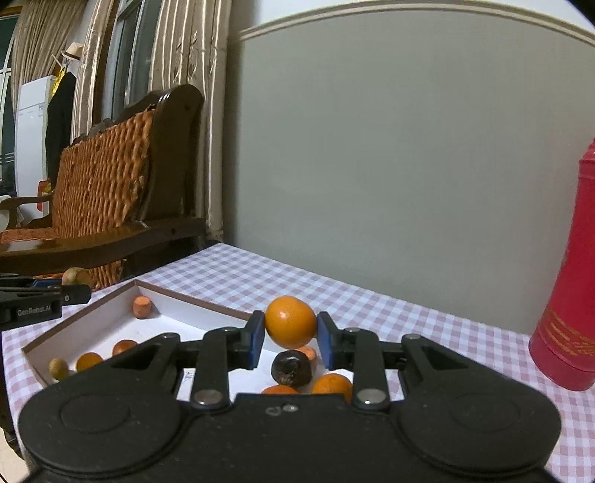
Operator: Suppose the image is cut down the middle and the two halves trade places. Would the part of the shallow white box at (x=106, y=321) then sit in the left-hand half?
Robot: no
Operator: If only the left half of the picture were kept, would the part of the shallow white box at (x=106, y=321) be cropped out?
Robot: no
